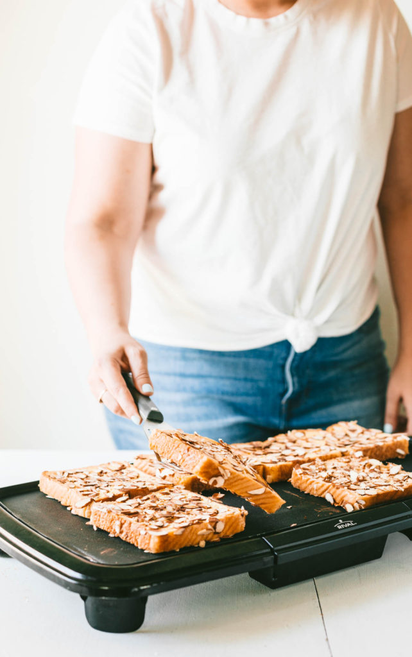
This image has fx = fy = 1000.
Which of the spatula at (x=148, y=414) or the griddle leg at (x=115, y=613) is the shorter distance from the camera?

Closer: the griddle leg

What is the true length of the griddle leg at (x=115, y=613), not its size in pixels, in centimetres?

Around 5.2 centimetres, longest side.

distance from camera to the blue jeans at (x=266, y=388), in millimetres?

Roughly 1345 millimetres from the viewpoint.

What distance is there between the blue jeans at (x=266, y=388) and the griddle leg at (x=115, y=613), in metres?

That's roughly 0.533 metres.

